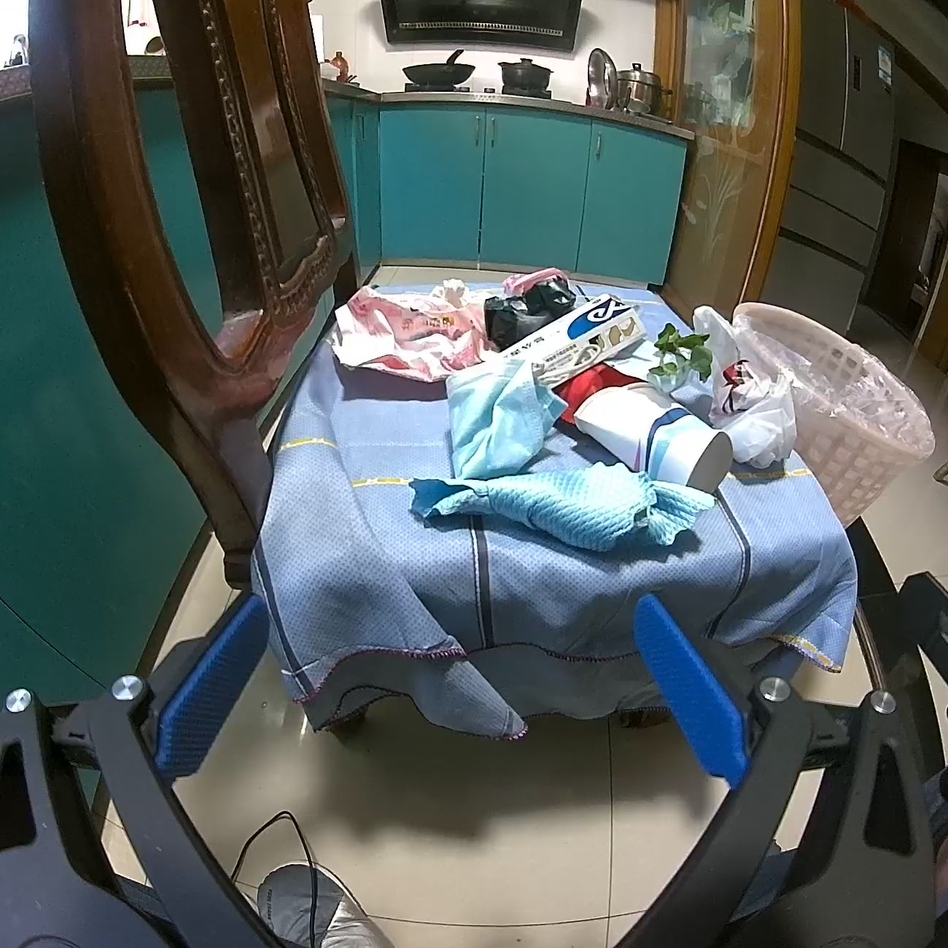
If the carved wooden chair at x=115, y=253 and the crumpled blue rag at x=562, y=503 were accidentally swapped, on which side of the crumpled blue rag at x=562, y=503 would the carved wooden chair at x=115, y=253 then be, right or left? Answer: right
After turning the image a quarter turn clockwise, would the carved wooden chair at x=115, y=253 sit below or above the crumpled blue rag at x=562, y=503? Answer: above
